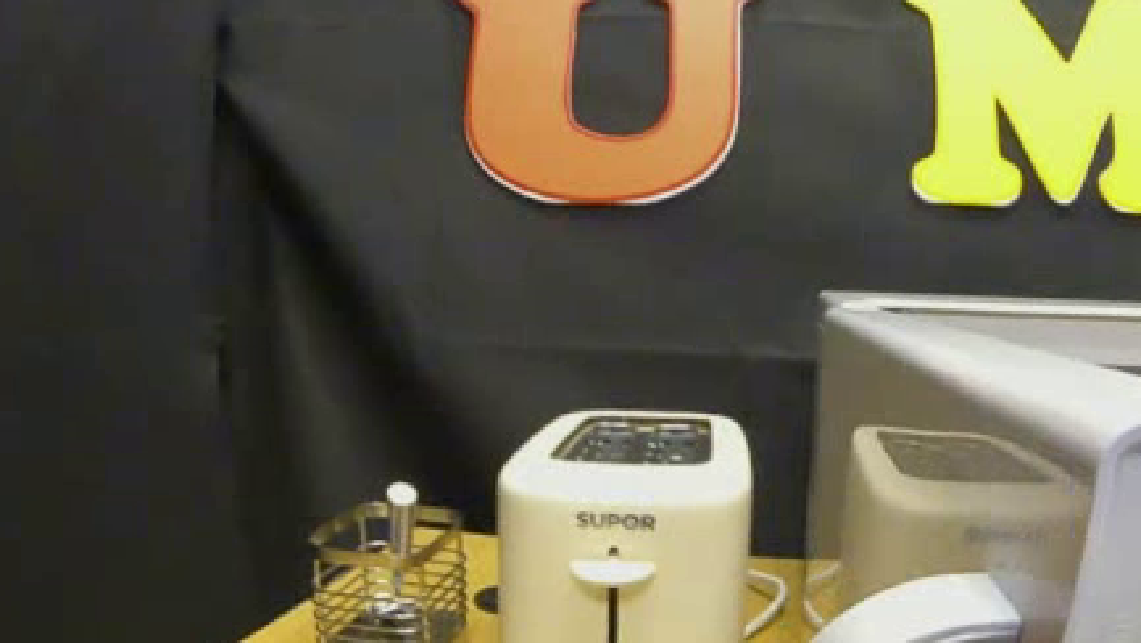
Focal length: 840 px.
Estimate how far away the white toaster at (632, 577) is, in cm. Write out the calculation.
True size ≈ 11.4 cm
Endpoints: (499, 577), (747, 577)
Size in the image = 747 - 499 = 248 px
Distance = focal length × true size / size in the image = 840 × 11.4 / 248 = 38.6 cm
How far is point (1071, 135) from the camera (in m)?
0.74
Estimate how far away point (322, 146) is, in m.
0.81
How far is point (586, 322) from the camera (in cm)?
79.7
